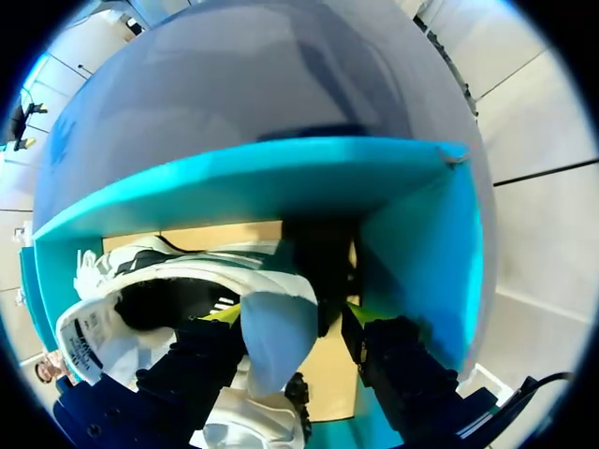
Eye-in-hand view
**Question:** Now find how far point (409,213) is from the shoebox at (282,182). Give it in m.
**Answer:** ~0.06 metres

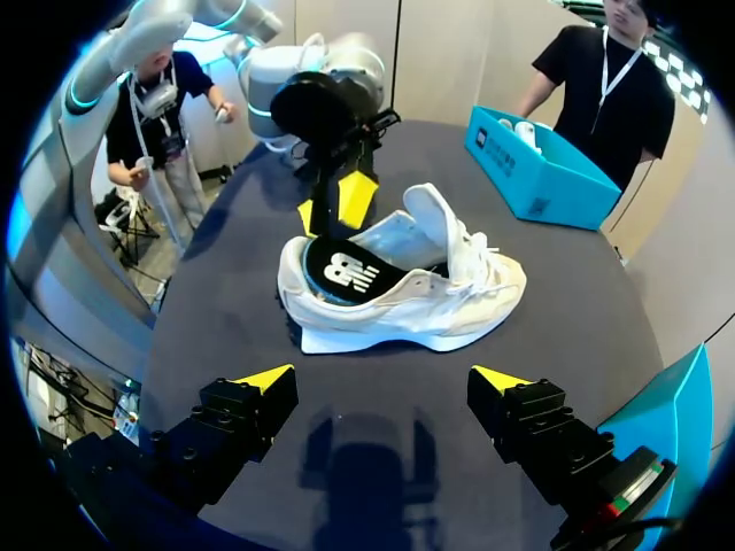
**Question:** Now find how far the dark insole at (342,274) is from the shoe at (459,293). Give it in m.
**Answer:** ~0.10 metres

